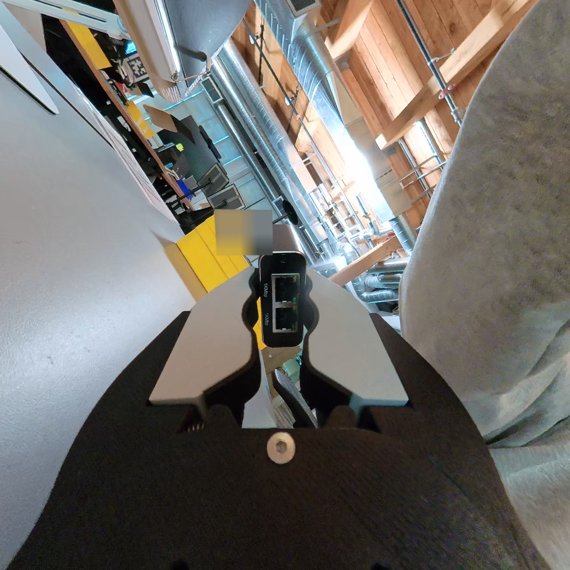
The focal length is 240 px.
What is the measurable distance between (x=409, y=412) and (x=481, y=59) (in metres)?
3.03

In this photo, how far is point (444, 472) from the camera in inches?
1.94

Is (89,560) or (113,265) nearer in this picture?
(89,560)

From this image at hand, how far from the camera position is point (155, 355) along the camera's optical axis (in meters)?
0.07

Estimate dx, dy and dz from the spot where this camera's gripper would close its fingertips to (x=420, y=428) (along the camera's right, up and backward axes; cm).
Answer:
(3.4, -4.3, 8.8)

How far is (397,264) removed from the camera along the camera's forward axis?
294.0cm

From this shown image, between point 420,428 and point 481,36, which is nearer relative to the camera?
point 420,428

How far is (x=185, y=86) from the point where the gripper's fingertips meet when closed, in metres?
0.36

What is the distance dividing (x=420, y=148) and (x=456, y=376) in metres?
3.64

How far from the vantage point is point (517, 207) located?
9.1cm

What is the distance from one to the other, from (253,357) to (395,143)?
3948mm

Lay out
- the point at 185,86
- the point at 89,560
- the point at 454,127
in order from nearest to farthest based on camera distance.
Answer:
the point at 89,560 → the point at 185,86 → the point at 454,127

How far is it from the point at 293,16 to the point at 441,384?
137.90 inches

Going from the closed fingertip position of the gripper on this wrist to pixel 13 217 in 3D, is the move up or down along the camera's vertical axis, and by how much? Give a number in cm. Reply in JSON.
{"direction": "up", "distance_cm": 2.4}

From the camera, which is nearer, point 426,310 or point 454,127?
point 426,310

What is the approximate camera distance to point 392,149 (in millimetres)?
3235

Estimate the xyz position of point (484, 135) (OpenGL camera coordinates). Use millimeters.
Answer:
(80, 60, -95)

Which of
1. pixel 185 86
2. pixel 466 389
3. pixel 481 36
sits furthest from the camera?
pixel 481 36

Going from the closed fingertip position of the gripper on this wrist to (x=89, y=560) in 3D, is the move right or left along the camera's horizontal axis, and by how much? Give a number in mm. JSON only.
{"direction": "left", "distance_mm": 29}

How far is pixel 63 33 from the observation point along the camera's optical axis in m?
1.70

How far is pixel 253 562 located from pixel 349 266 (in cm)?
334.8

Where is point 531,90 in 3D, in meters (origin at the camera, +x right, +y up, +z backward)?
(0.082, 0.065, -0.080)

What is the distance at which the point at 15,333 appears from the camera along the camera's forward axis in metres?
0.09

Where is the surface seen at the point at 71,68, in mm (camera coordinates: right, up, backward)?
(-1555, 1581, -1745)

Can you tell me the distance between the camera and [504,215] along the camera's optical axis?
96mm

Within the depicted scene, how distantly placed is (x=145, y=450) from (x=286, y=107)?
615.6cm

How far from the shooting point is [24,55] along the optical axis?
0.31 meters
